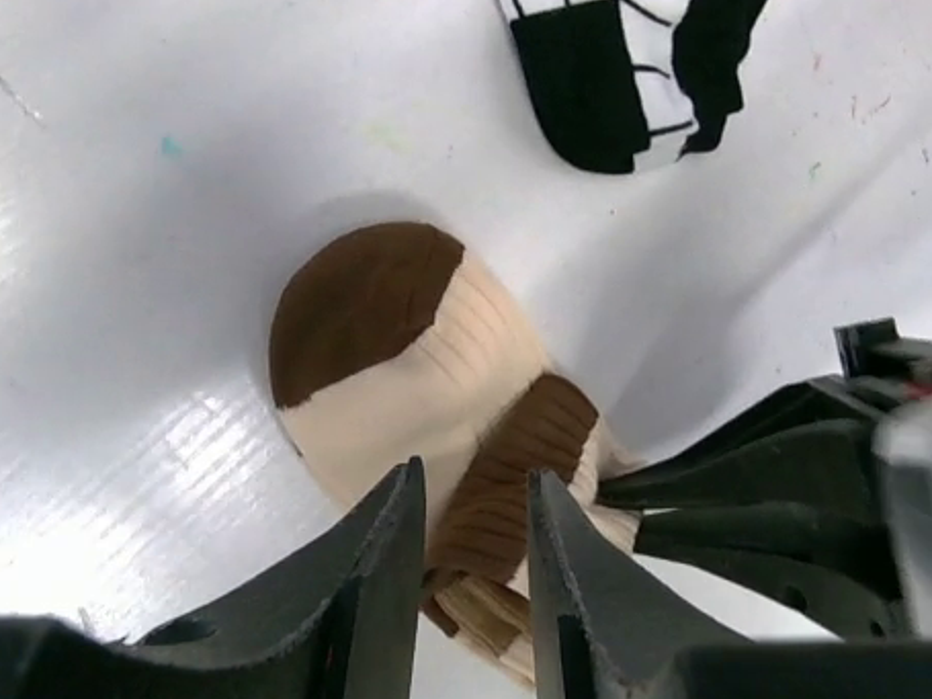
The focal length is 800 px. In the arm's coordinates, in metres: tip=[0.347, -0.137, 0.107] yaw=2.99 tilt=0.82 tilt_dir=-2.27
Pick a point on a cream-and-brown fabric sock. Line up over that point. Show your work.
Cream-and-brown fabric sock: pixel (402, 351)
Going straight down, the gripper lands at: (336, 393)
Error right in the image ≈ 0.019 m
Error up in the image ≈ 0.011 m
Image right, in the arm's axes = (cos(yaw), sin(yaw)) = (cos(2.99), sin(2.99)) = (-0.989, 0.151)
Image up, in the arm's axes = (-sin(yaw), cos(yaw)) = (-0.151, -0.989)
Move = error right · image right + error up · image up = 0.019 · (-0.989, 0.151) + 0.011 · (-0.151, -0.989) = (-0.020, -0.008) m
Goal = tip + move = (0.347, -0.137) + (-0.020, -0.008) = (0.327, -0.145) m
Length of the move = √((-0.020)² + (-0.008)²) = 0.022 m
Lined up already (within 0.02 m)? 0.022 ≥ 0.02, so no
